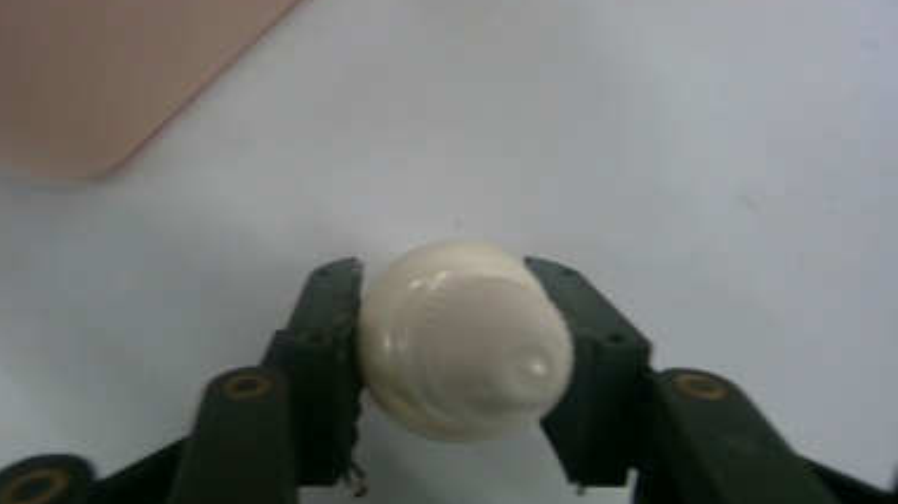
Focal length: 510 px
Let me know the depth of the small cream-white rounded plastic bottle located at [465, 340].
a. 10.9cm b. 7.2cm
b. 7.2cm
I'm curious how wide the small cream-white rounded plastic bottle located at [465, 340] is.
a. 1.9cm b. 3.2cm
b. 3.2cm
